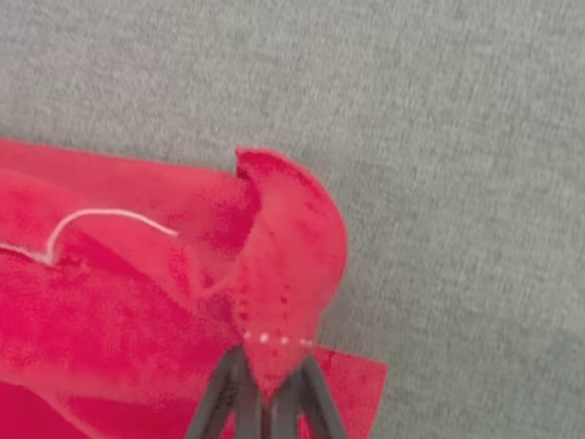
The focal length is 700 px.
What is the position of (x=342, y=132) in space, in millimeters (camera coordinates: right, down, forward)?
(14, -24, 197)

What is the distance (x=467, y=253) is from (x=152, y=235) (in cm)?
8.3

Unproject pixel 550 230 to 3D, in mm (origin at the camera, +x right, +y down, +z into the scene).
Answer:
(67, 3, 186)

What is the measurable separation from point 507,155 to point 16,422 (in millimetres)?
145

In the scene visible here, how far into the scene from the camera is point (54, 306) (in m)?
0.164

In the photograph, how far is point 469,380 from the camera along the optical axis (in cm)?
17.6

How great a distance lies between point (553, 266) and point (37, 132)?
0.148m

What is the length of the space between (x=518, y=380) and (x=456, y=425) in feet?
0.063

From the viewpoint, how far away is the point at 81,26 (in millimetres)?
214

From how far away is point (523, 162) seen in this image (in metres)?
0.192

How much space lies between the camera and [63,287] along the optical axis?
0.536 feet

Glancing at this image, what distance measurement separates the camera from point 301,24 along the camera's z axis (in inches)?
8.22

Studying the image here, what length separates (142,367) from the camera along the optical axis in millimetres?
157

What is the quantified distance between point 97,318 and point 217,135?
6.5 centimetres

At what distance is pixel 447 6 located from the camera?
20.9 cm

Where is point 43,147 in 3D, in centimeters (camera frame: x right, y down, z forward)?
(-7.1, -2.1, 20.0)

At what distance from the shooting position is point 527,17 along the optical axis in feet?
0.677
